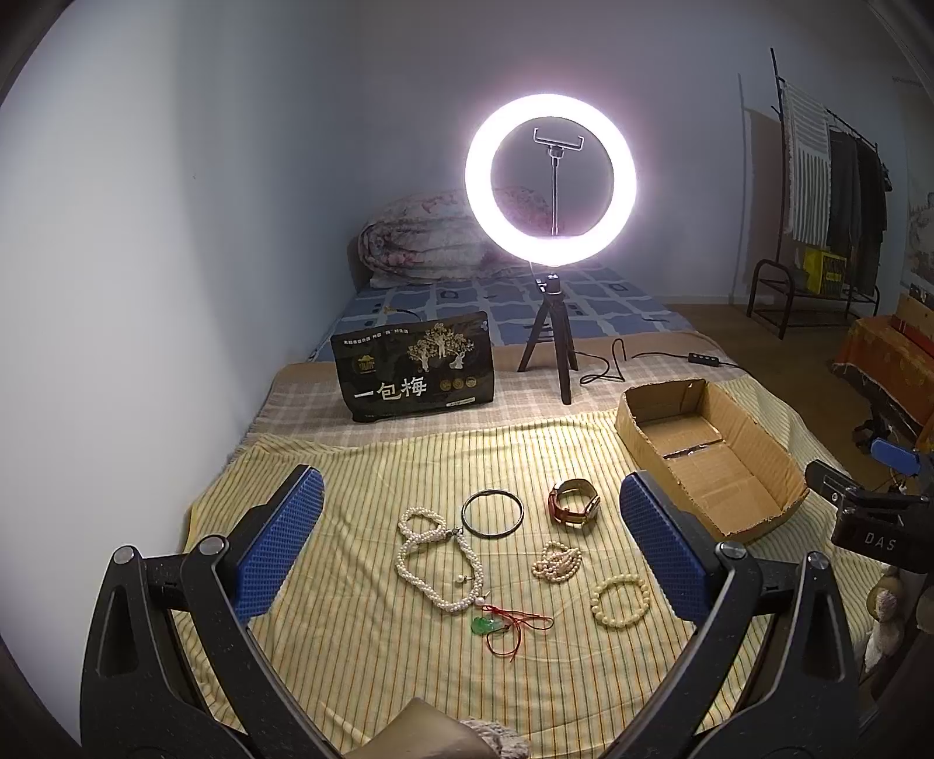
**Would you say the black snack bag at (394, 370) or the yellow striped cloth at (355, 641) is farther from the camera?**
That would be the black snack bag.

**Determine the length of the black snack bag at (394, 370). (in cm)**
Somewhere around 23.7 cm.

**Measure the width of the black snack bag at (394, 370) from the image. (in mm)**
About 141 mm.

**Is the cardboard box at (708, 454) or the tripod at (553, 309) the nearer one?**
The cardboard box is in front.

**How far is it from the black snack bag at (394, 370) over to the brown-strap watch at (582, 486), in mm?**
They're about 315 mm apart.

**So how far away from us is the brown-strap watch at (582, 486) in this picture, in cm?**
Approximately 39.5 cm.

